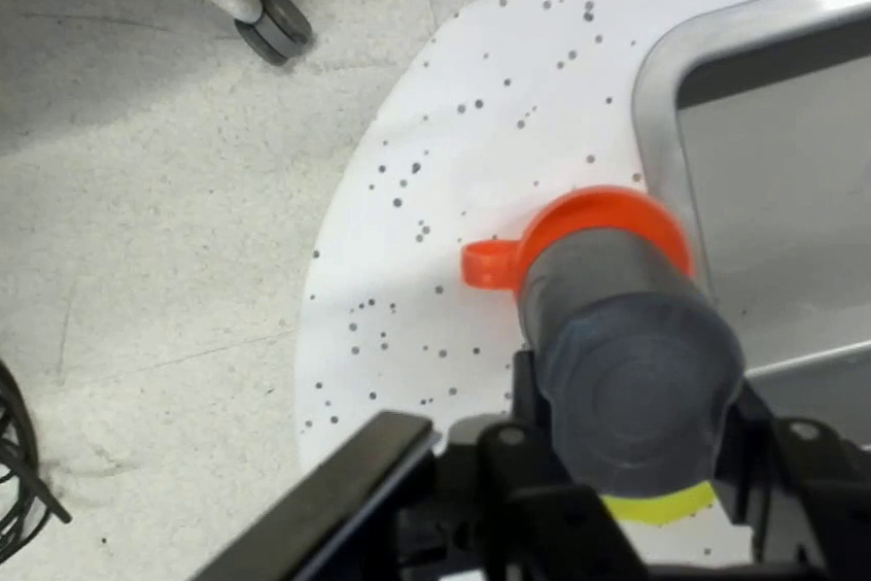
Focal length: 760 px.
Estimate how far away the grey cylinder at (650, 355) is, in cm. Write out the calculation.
Real size ≈ 4.0 cm
Edges: (538, 385), (733, 333)
Apparent size = √((733 - 538)² + (385 - 333)²) = 202 px
Distance from the camera = focal length · real size / apparent size = 760 · 4.0 / 202 = 15.0 cm
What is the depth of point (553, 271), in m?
0.181
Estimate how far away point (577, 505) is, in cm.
10.0
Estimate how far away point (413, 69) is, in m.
0.264
